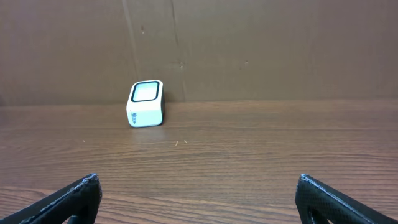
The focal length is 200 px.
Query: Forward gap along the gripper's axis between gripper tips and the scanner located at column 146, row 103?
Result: Approx. 404 mm.
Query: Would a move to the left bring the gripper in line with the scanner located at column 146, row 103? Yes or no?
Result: Yes.
